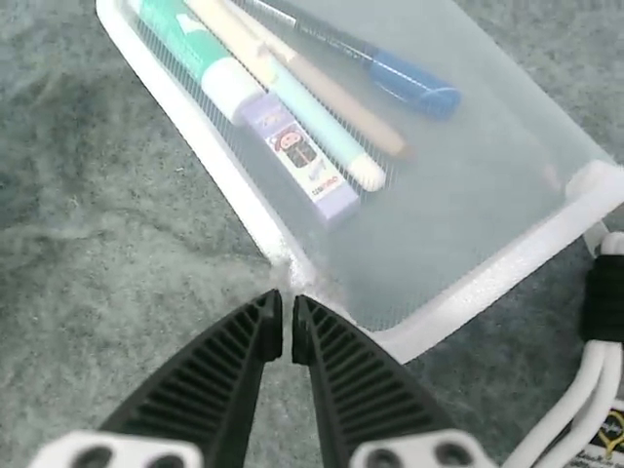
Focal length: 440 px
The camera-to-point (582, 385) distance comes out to 14 centimeters.
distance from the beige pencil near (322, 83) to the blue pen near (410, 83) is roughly 4 centimeters
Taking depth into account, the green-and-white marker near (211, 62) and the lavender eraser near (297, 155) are 6 centimeters apart.
